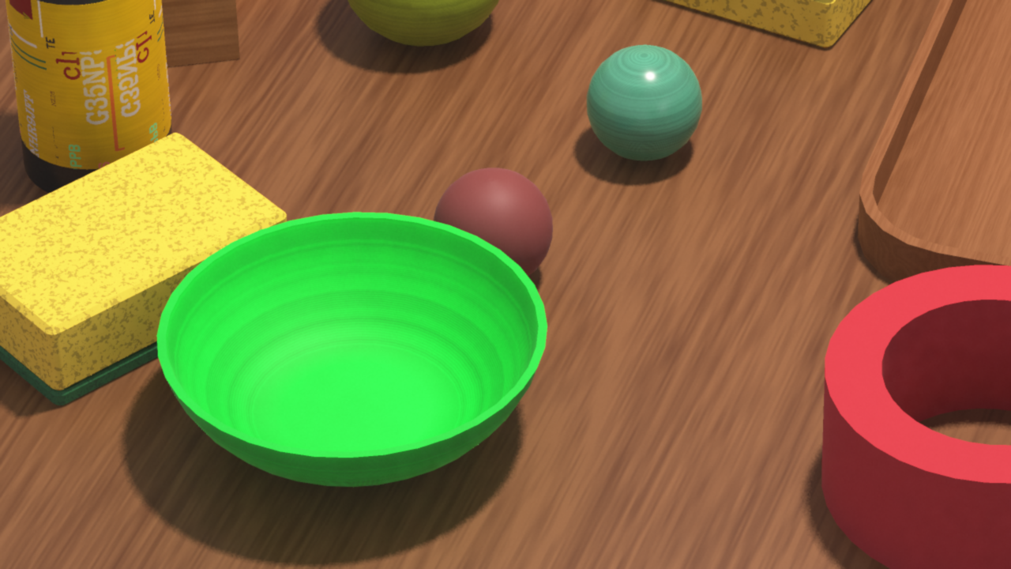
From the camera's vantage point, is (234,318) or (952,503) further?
(234,318)

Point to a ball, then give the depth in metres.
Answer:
(501, 213), 1.552 metres

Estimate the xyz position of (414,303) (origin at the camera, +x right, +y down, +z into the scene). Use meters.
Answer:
(-0.032, 0.007, 1.551)

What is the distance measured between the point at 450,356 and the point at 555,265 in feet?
0.234

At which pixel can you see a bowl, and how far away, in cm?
(352, 346), 154.9 cm

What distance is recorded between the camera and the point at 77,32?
62.13 inches

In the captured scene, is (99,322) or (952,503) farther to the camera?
(99,322)

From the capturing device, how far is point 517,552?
1469 millimetres

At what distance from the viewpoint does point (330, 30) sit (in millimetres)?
1708

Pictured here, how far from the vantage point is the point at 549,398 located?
1.531 m

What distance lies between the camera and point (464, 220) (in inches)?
61.17

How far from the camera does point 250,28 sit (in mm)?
1711

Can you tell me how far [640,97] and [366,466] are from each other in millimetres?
223

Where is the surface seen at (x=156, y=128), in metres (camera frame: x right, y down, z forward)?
(-0.128, -0.057, 1.621)

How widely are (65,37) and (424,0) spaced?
15.2 centimetres

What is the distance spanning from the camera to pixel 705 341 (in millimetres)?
1554

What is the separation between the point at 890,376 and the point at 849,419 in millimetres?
48

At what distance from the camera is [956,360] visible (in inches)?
59.33

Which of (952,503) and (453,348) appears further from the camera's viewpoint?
(453,348)
